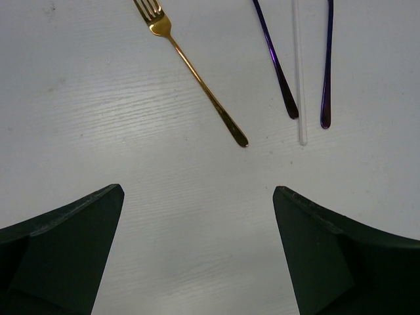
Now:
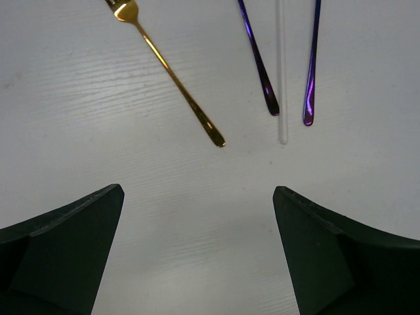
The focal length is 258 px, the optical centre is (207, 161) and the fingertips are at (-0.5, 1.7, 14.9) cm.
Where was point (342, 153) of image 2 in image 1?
[359, 155]
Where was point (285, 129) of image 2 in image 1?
[304, 132]
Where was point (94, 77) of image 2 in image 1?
[129, 82]
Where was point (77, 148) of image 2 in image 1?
[110, 147]
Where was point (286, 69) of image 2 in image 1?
[304, 77]
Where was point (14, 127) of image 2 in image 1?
[54, 127]
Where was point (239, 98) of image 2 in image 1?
[261, 102]
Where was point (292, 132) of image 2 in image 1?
[311, 134]
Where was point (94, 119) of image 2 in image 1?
[127, 120]
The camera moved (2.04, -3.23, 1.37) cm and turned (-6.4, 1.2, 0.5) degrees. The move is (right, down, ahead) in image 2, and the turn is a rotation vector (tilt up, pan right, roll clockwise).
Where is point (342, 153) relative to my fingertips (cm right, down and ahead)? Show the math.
Same point in image 1: (359, 155)
Lens distortion: small
With the camera's turn undone = (359, 155) rotated by (6.4, -1.2, -0.5) degrees = (353, 125)
Shift in y = 125 − 153 = -28 px
Pixels from centre = 125 − 161 = -36 px
Depth = (focal length × move down − pixels from centre × move ahead) / shift = (258 × (-3.23) − (-36) × 1.37) / (-28) = (-833.34 − (-49.32)) / (-28) = -784.02 / (-28) = 28.0 cm
Right of the camera ≈ 14.8 cm
Down from the camera ≈ -0.9 cm
Offset = (right, down, depth) − fingertips = (14.8, -0.9, 28.0) − (-0.5, 1.7, 14.9) = (15.3, -2.6, 13.1) cm
If I closed now, would that point be between the fingertips? no
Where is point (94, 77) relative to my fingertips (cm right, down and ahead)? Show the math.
Same point in image 1: (129, 82)
Lens distortion: small
With the camera's turn undone = (129, 82) rotated by (6.4, -1.2, -0.5) degrees = (119, 49)
Shift in y = 49 − 77 = -28 px
Pixels from centre = 49 − 161 = -112 px
Depth = (focal length × move down − pixels from centre × move ahead) / shift = (258 × (-3.23) − (-112) × 1.37) / (-28) = (-833.34 − (-153.44)) / (-28) = -679.9 / (-28) = 24.3 cm
Right of the camera ≈ -10.8 cm
Down from the camera ≈ -8.1 cm
Offset = (right, down, depth) − fingertips = (-10.8, -8.1, 24.3) − (-0.5, 1.7, 14.9) = (-10.3, -9.8, 9.4) cm
If I closed now, would that point be between the fingertips? no
